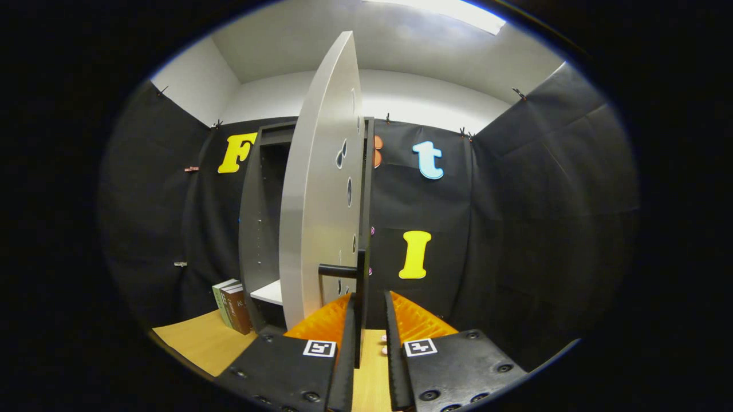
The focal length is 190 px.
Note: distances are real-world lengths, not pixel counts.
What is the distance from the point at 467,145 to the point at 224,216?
156.9 cm

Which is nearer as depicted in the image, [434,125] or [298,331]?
[298,331]

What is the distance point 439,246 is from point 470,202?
38.1 centimetres

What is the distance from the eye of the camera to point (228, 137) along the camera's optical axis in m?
0.802

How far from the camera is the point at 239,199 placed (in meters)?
0.761

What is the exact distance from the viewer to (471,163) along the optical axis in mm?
1098

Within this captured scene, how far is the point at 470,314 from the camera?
34.89 inches

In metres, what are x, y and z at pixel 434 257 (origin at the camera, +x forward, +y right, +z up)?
(0.998, 0.356, -0.284)

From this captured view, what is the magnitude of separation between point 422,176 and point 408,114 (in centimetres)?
54.5

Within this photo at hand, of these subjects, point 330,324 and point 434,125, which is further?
point 434,125

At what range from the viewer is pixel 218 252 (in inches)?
28.19

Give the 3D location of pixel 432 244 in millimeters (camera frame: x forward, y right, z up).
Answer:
(1005, 340, -197)

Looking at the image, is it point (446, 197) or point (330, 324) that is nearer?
point (330, 324)

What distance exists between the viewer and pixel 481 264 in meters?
0.935

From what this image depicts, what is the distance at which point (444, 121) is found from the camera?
1121mm

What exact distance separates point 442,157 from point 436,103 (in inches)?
21.26

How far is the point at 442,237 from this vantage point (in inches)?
40.00

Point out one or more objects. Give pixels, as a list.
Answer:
- white shelf [268, 292]
- short black handle [337, 270]
- dark cabinet [260, 217]
- wooden table [200, 340]
